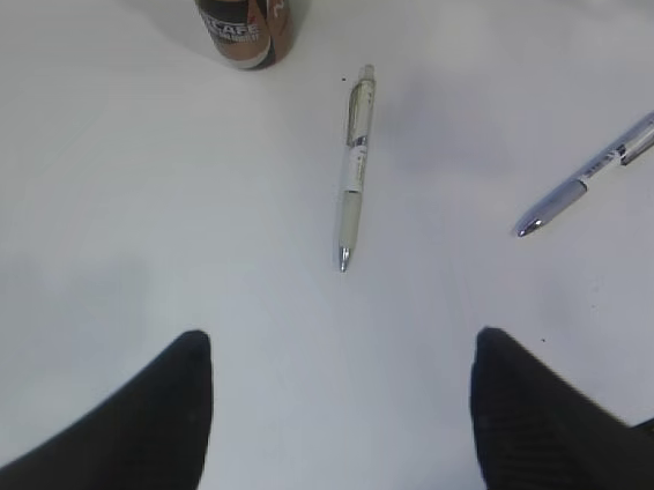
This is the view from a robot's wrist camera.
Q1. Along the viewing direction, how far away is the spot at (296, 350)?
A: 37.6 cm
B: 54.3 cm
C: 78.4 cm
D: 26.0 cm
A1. A

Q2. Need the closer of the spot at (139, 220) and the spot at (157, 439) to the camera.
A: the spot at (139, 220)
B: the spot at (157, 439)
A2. B

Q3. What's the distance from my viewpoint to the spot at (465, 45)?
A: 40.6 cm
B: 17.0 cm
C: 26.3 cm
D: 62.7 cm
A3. A

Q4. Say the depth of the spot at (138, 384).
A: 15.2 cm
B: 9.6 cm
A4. B

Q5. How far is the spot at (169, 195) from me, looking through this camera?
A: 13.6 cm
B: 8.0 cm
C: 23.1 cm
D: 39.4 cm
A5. D

